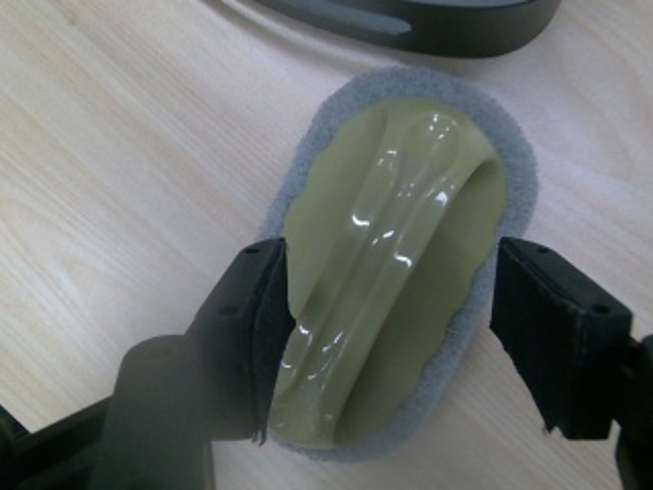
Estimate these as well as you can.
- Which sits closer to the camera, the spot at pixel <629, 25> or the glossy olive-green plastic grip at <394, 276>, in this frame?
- It looks like the glossy olive-green plastic grip at <394, 276> is nearer.
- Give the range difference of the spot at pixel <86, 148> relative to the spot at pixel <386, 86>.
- I'd say 40 millimeters.
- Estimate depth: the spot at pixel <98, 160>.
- The camera is 187 millimeters from the spot at pixel <98, 160>.
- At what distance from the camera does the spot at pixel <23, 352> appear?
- Close to 200 millimeters.
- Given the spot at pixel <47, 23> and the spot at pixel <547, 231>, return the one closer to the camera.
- I'd say the spot at pixel <547, 231>.
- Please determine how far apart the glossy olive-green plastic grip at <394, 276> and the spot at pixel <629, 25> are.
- They're about 124 millimeters apart.
